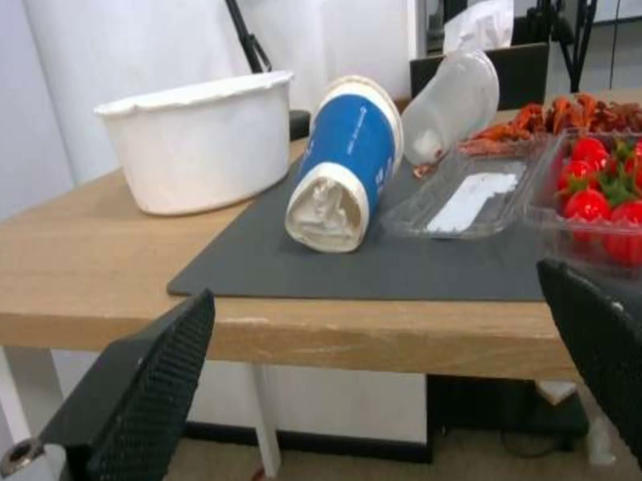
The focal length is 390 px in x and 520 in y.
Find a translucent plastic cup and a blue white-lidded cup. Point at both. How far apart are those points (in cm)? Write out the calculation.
Translucent plastic cup: pixel (451, 104), depth ≈ 47.0 cm
Blue white-lidded cup: pixel (347, 173), depth ≈ 28.5 cm
Offset across the image ≈ 15.7 cm
Depth offset = 47.0 - 28.5 = 18.5 cm
Straight-line distance = √(offset across the image² + depth offset²) = √(15.7² + 18.5²) = 24.3 cm
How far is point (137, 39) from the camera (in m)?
0.919
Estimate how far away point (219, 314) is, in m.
0.258
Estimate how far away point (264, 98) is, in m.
0.416
